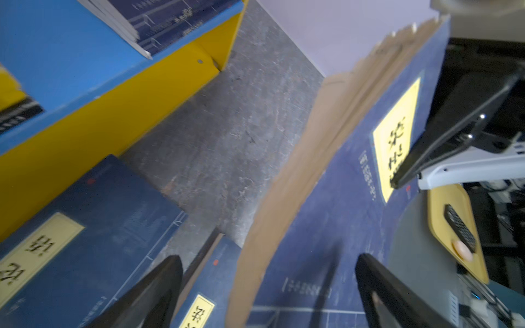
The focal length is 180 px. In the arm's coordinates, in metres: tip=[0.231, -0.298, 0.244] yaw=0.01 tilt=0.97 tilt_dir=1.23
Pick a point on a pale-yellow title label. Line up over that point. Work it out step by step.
Pale-yellow title label: at (199, 312)
Where the gripper would land: (198, 254)
Gap right in the picture ≈ 0.009 m
Gap up in the picture ≈ -0.067 m
Picture right, in the arm's axes = (cos(yaw), sin(yaw)) = (cos(0.01), sin(0.01)) = (1.000, 0.010)
Picture up, in the arm's axes = (-sin(yaw), cos(yaw)) = (-0.010, 1.000)
Move = gap right × picture right + gap up × picture up = 0.009 × (1.000, 0.010) + (-0.067) × (-0.010, 1.000) = (0.010, -0.067) m
New position = tip + move = (0.231, -0.298) + (0.010, -0.067) = (0.241, -0.365) m
Length of the move = √(0.010² + (-0.067)²) = 0.068 m
Lined up before moving (within 0.02 m)? 0.068 ≥ 0.02, so no
